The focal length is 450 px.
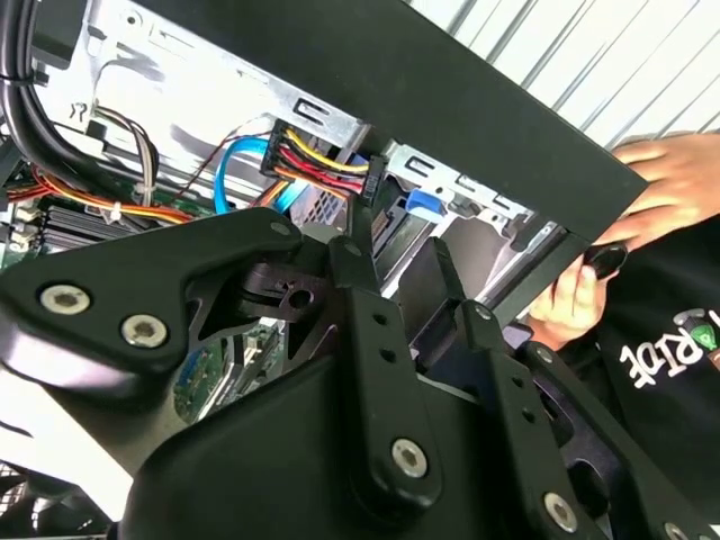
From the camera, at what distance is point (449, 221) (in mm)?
210

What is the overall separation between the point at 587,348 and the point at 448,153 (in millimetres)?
611

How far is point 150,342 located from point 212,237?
33 millimetres

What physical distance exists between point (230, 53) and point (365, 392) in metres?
0.106

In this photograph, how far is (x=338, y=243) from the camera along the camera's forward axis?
0.119 metres

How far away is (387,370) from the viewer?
8.0cm

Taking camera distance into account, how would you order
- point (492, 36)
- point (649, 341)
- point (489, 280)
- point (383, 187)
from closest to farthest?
point (383, 187), point (489, 280), point (492, 36), point (649, 341)

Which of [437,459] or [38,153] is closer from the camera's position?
[437,459]

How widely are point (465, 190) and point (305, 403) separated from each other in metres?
0.130

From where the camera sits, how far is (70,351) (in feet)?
0.202

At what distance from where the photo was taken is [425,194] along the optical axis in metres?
0.192

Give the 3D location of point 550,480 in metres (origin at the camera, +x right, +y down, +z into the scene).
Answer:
(0.033, 0.036, 0.075)

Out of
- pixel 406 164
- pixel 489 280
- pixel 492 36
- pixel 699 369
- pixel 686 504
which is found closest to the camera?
pixel 686 504

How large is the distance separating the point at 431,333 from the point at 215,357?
299 mm

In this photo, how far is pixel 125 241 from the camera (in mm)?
83

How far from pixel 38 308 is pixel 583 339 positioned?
0.724m

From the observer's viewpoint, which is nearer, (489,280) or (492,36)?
(489,280)

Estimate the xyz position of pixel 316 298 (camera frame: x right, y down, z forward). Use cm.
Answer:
(-1.1, 0.8, 11.4)

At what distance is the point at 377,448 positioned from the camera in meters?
0.064

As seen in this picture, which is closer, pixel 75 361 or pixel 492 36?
pixel 75 361

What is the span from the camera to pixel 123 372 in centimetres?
6.3

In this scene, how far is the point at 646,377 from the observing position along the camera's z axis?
0.568 metres

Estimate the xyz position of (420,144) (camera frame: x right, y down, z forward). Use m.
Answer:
(0.022, -0.044, 0.158)
